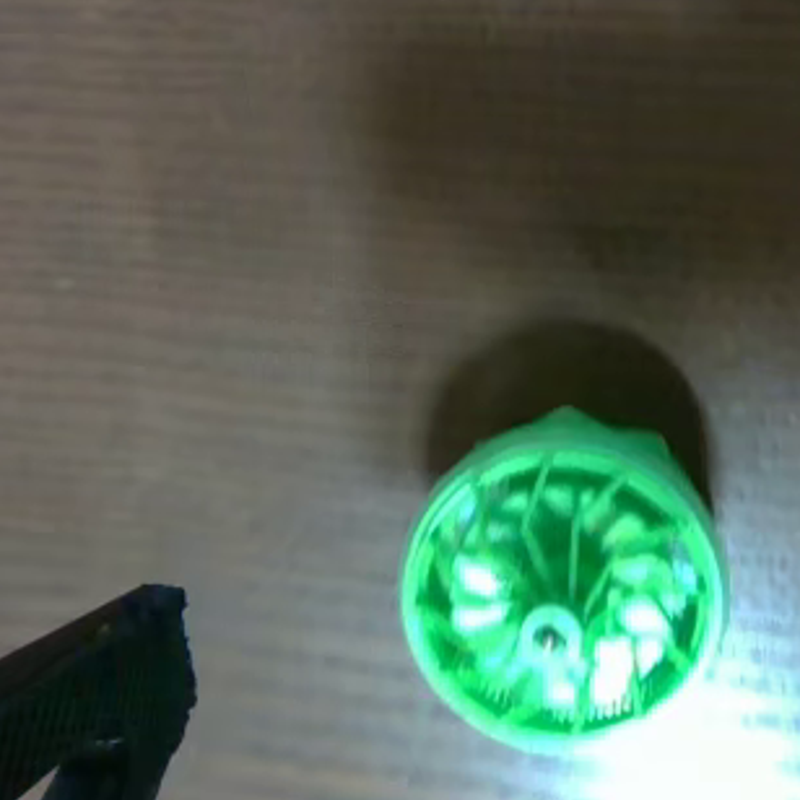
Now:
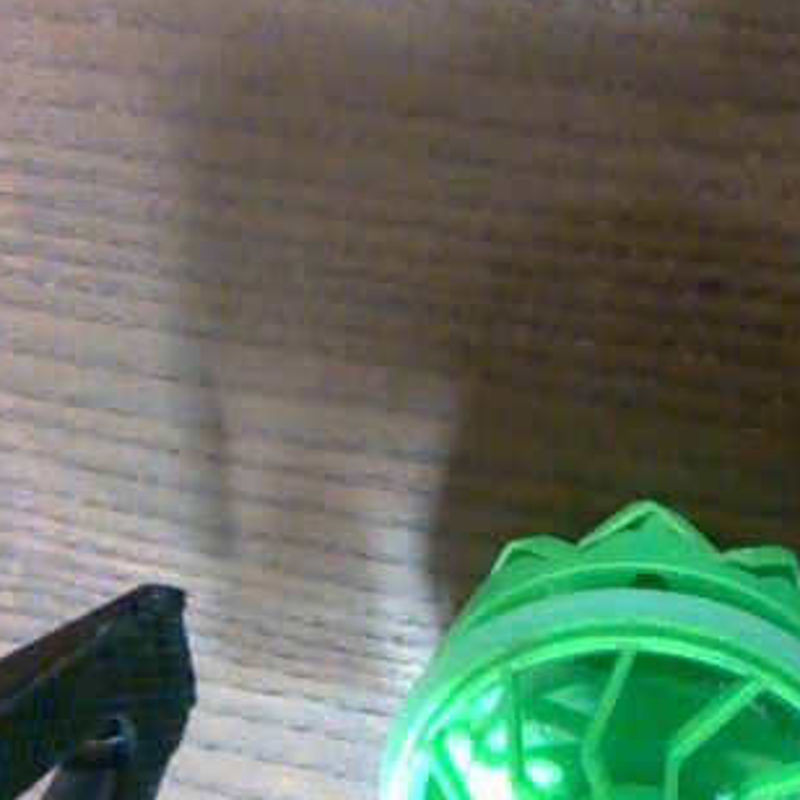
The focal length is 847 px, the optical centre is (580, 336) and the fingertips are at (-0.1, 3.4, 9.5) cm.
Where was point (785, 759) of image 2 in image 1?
[649, 526]
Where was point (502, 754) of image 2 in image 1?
[476, 546]
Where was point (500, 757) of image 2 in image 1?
[474, 548]
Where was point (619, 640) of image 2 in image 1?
[541, 457]
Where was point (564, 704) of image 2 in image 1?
[509, 507]
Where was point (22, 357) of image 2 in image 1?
[154, 339]
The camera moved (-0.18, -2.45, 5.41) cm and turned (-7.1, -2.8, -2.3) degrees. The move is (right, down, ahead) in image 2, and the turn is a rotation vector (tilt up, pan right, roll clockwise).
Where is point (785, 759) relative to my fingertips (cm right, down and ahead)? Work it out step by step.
Same point in image 1: (649, 526)
Lens distortion: small
With the camera's turn undone = (649, 526) rotated by (7.1, 2.8, 2.3) degrees = (684, 422)
Shift in y = 422 - 759 = -337 px
Pixels from centre = 422 - 336 = 86 px
Depth = (focal length · move down - pixels from centre · move ahead) / shift = (847 · (-2.45) - 86 · 5.41) / (-337) = (-2075.15 - 465.26) / (-337) = -2540.41 / (-337) = 7.5 cm
Right of the camera = (x - centre x) · depth / focal length = (785 - 580) · 7.5 / 847 = 1.8 cm
Down from the camera = (y - centre y) · depth / focal length = (759 - 336) · 7.5 / 847 = 3.7 cm
From the fingertips = (right, down, depth) - fingertips = (1.8, 3.7, 7.5) - (-0.1, 3.4, 9.5) = (1.9, 0.3, -2.0) cm
Would closing now pinch that exact spot? yes
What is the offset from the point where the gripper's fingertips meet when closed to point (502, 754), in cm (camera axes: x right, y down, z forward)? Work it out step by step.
Same point in image 1: (476, 546)
Lens distortion: small
With the camera's turn undone = (476, 546) rotated by (7.1, 2.8, 2.3) degrees = (514, 433)
Shift in y = 433 - 754 = -321 px
Pixels from centre = 433 - 336 = 97 px
Depth = (focal length · move down - pixels from centre · move ahead) / shift = (847 · (-2.45) - 97 · 5.41) / (-321) = (-2075.15 - 524.77) / (-321) = -2599.92 / (-321) = 8.1 cm
Right of the camera = (x - centre x) · depth / focal length = (502 - 580) · 8.1 / 847 = -0.7 cm
Down from the camera = (y - centre y) · depth / focal length = (754 - 336) · 8.1 / 847 = 4.0 cm
From the fingertips = (right, down, depth) - fingertips = (-0.7, 4.0, 8.1) - (-0.1, 3.4, 9.5) = (-0.6, 0.6, -1.4) cm
Would closing now pinch that exact spot? yes
